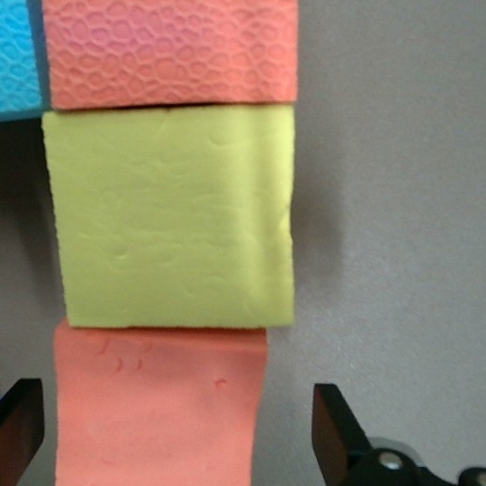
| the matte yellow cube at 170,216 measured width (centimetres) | 5.9 |
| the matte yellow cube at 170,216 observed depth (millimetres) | 113 |
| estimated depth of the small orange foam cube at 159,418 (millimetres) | 131 |
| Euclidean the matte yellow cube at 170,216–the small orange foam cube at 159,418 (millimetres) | 60 |
